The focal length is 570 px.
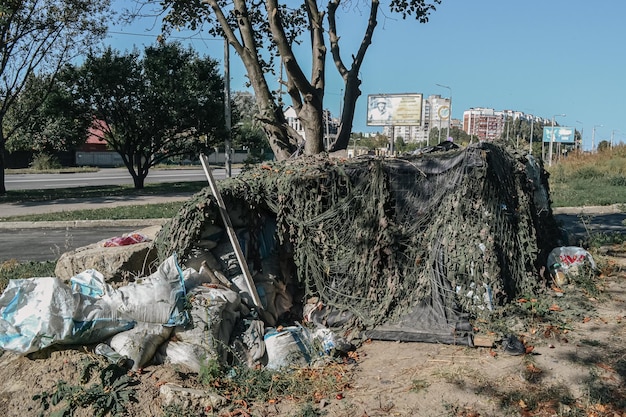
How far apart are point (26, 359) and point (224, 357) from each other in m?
1.47

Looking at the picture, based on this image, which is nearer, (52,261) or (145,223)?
(52,261)

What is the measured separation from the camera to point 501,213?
543 cm

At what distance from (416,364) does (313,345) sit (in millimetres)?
895

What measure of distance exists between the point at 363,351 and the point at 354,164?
73.5 inches

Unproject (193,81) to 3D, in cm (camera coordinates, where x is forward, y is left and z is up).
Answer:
(2352, 494, 525)

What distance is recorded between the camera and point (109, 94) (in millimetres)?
23062

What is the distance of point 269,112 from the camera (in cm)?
753

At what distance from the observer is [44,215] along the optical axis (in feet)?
47.0

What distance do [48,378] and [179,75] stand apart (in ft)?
69.0

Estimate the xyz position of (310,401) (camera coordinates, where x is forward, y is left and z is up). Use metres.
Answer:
(3.92, 0.02, -1.33)

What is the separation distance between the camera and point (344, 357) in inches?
185

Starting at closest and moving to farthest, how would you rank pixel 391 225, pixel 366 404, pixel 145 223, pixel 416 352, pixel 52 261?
pixel 366 404
pixel 416 352
pixel 391 225
pixel 52 261
pixel 145 223

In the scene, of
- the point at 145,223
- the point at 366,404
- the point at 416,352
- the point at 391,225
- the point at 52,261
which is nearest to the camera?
the point at 366,404

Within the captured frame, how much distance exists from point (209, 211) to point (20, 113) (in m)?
20.4

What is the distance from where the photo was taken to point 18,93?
2052 cm

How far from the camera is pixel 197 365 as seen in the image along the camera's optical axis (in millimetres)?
4289

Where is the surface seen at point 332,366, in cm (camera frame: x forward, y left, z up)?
(446, -15, -124)

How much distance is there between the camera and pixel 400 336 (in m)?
4.89

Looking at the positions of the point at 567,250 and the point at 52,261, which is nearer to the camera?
the point at 567,250

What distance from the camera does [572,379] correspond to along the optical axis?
13.0ft

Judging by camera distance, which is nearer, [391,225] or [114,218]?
[391,225]

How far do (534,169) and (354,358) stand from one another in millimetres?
3449
